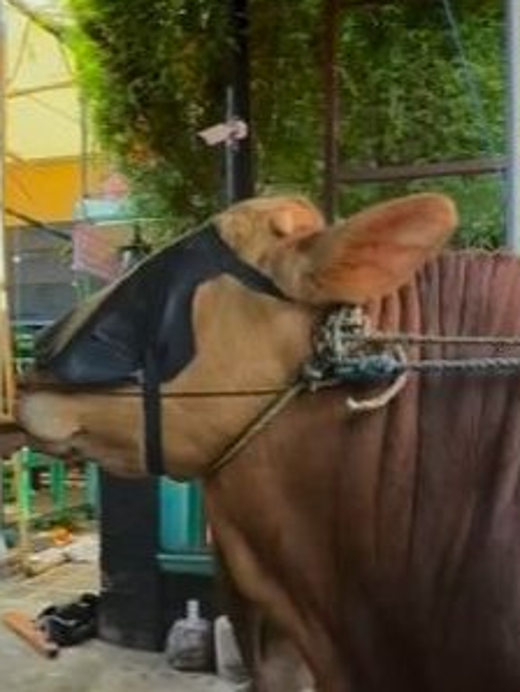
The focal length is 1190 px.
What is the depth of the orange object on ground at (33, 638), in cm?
642.2
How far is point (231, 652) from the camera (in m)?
5.395
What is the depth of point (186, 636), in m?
5.621
